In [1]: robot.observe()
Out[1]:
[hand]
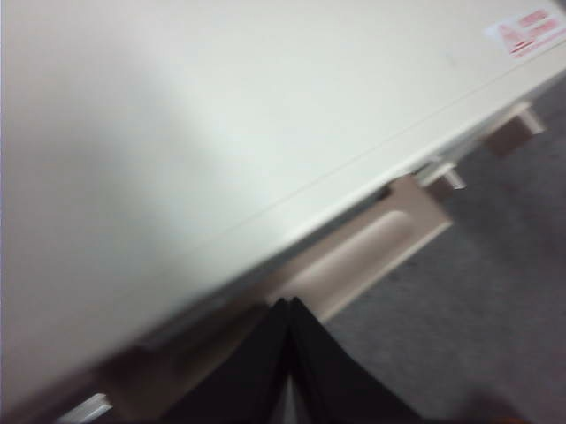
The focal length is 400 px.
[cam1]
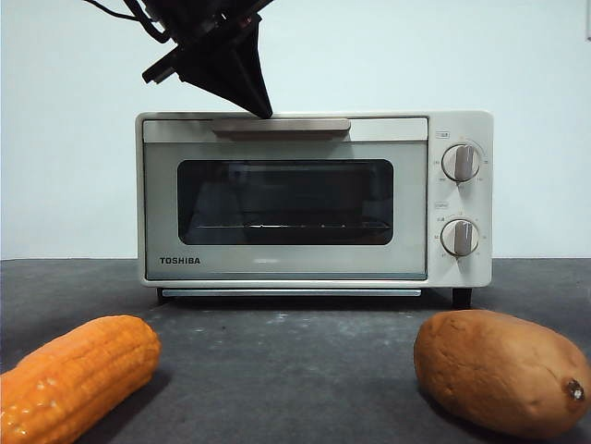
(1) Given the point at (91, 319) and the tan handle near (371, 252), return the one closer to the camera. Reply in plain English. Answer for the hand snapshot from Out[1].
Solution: The nearer one is the point at (91, 319).
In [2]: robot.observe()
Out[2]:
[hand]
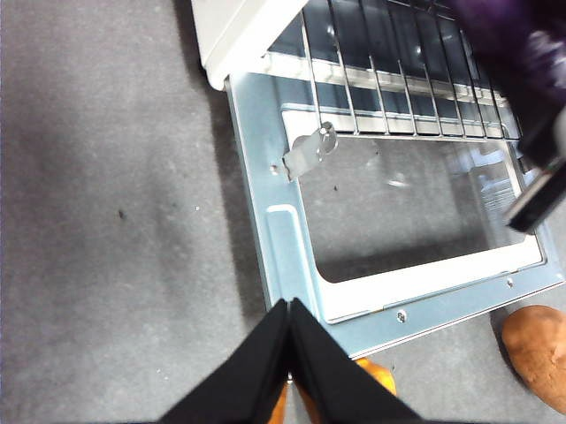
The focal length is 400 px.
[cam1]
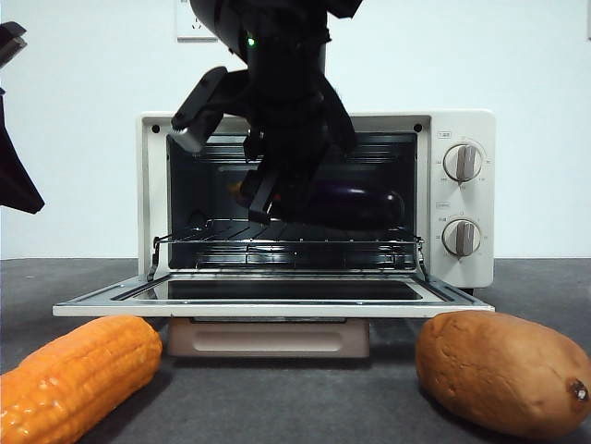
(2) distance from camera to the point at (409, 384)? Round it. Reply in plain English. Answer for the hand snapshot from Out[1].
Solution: I'd estimate 13 inches.
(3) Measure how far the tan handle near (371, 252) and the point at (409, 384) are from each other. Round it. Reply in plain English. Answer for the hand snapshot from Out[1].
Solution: My estimate is 9 inches.
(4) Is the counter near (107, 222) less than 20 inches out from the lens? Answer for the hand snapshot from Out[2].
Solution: Yes
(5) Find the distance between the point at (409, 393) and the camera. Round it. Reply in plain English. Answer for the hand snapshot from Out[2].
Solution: The depth is 11 inches.
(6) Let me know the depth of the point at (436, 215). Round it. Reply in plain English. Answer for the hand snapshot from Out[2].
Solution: Estimated at 14 inches.
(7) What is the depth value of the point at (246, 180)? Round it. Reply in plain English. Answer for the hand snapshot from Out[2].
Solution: Depth: 8 inches.
